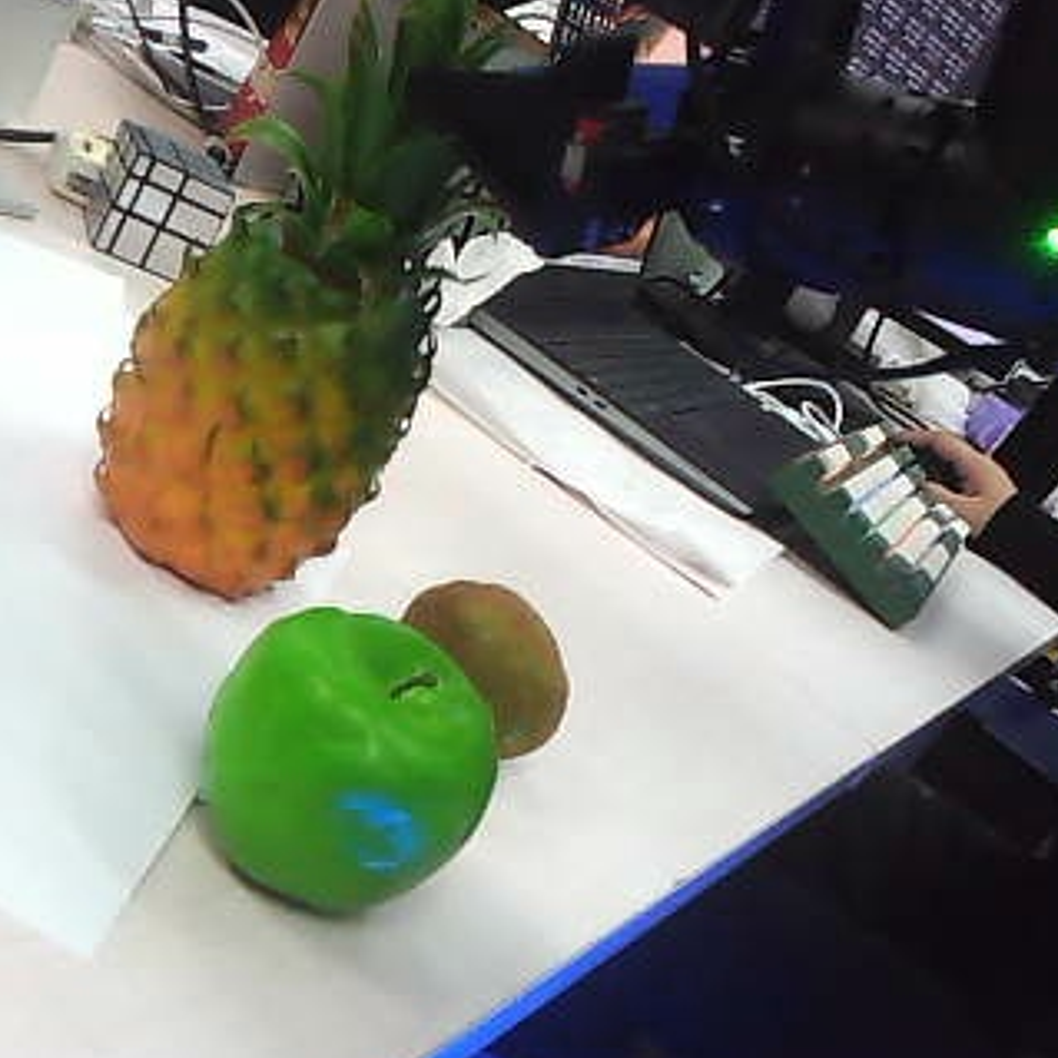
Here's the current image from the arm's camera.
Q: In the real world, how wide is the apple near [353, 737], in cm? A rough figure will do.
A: 7
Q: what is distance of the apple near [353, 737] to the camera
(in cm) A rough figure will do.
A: 38
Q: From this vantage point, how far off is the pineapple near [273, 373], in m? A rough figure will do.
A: 0.50
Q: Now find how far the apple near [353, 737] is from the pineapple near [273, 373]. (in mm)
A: 161
